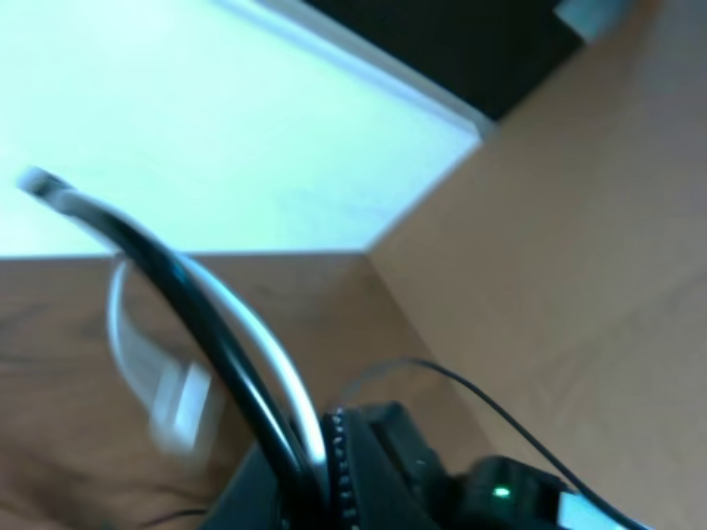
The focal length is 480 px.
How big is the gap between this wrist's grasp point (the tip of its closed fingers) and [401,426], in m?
0.286

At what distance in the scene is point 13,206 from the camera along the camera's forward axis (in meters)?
0.454

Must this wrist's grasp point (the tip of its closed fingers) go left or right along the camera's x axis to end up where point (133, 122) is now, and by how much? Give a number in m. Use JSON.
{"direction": "left", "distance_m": 0.210}

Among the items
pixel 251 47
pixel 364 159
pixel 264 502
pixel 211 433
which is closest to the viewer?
pixel 264 502

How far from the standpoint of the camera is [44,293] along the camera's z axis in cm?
50.7

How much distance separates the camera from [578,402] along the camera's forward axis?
35.51 inches

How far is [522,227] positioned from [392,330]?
1.058 feet

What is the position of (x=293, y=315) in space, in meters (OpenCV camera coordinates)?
(-0.101, 0.085, 0.794)

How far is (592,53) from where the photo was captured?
86.8 cm

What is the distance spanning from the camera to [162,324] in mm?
587

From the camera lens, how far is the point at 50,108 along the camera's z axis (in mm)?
393

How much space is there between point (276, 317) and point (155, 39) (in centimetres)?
45.6

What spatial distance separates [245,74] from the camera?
0.491m

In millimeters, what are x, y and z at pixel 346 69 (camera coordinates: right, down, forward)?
(-9, -238, 585)

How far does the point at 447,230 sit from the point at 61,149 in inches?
29.88

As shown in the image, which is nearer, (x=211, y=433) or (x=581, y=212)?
(x=211, y=433)

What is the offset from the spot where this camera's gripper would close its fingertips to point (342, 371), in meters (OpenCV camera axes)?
(-0.012, 0.142, 0.697)

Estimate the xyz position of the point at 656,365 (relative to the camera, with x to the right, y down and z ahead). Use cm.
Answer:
(50.4, 16.9, 83.4)

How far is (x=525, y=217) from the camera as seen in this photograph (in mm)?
939

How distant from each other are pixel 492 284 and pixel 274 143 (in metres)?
0.561

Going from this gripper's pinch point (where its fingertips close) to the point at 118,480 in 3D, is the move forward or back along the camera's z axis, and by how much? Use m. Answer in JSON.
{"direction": "forward", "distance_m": 0.349}

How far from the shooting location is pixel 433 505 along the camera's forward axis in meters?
0.340

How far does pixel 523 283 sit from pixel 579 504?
0.657 meters

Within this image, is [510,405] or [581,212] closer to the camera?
[581,212]

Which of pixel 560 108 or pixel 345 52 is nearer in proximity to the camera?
pixel 345 52

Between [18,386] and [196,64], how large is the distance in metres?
0.353

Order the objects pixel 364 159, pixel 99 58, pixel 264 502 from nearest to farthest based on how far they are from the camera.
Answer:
pixel 264 502 < pixel 99 58 < pixel 364 159
